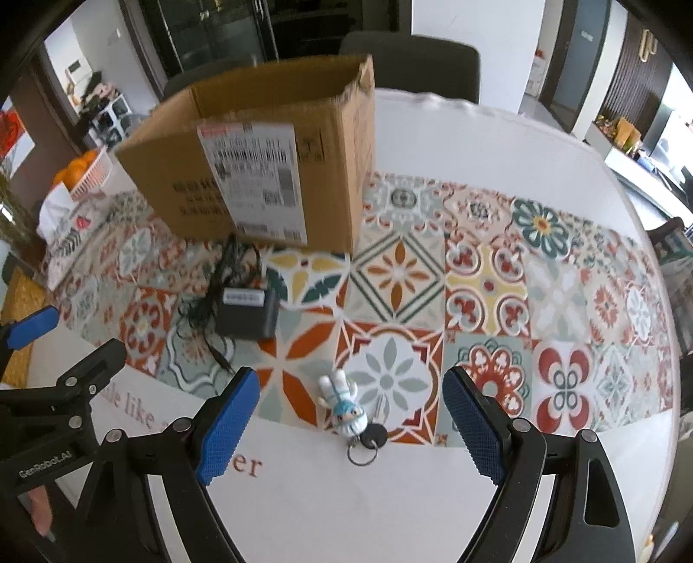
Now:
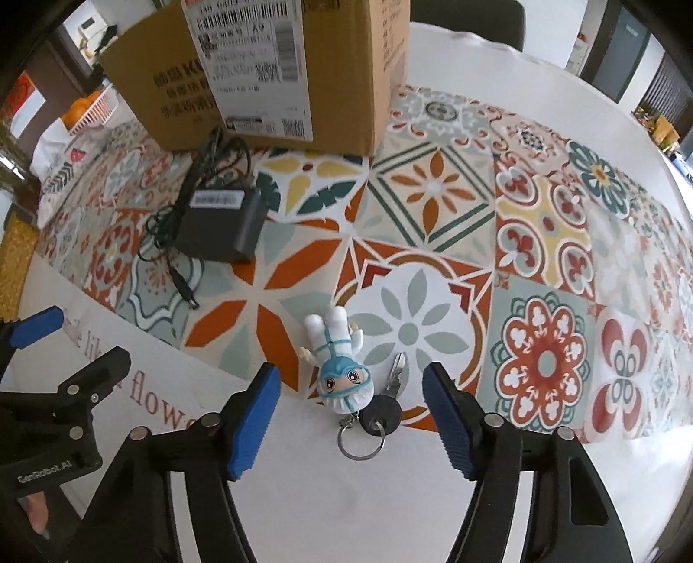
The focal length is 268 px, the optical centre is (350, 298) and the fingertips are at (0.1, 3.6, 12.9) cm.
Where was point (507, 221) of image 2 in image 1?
[454, 291]
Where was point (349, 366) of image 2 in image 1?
[350, 406]
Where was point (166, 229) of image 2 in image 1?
[201, 315]
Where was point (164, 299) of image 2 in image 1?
[204, 368]
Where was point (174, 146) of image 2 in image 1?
[187, 234]
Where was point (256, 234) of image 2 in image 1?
[274, 320]
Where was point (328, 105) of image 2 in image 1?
[318, 222]
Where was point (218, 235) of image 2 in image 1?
[248, 323]
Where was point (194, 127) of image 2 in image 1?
[209, 226]
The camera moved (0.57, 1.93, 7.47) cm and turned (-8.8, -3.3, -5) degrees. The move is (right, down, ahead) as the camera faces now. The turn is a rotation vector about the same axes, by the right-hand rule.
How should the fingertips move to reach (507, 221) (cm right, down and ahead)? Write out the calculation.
Match in image 1: (454, 291)
Lens distortion: too large to triangulate
Depth: about 15.3 cm
Right of the camera: about 10.6 cm
Down from the camera: about -5.2 cm
From the fingertips = (right, down, depth) - fingertips = (10.6, -5.2, 15.3) - (0.1, 3.6, 12.9) = (10.5, -8.8, 2.4) cm
Between the fingers? no
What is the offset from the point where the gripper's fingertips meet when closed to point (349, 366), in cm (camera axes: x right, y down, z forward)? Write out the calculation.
Match in image 1: (350, 406)
Lens distortion: small
Without the rotation = (350, 406) rotated by (8.8, 3.3, 5) degrees = (358, 361)
Disparity in x = 358 - 349 = 9 px, too small to triangulate
Depth: about 11.5 cm
Right of the camera = (x - centre x) * depth / focal length = (349 - 350) * 11.5 / 268 = 0.0 cm
Down from the camera = (y - centre y) * depth / focal length = (366 - 298) * 11.5 / 268 = 2.9 cm
From the fingertips = (right, down, depth) - fingertips = (0.0, 2.9, 11.5) - (0.1, 3.6, 12.9) = (-0.1, -0.7, -1.4) cm
Between the fingers? maybe
